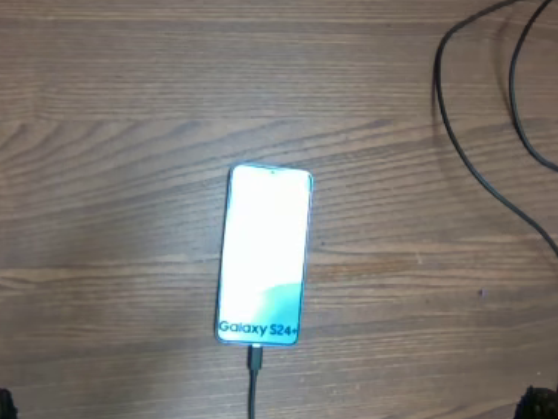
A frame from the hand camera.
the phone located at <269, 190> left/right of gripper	Right
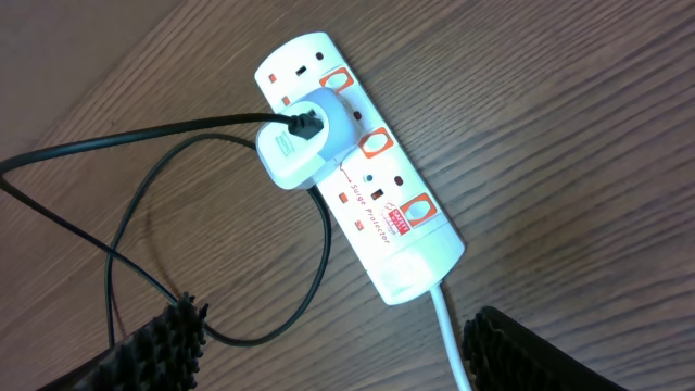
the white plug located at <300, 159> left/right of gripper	Left
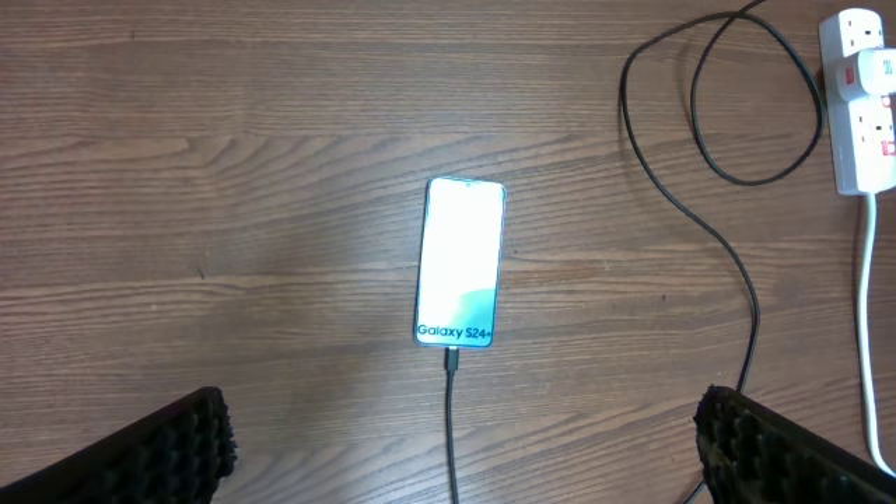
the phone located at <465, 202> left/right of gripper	Right
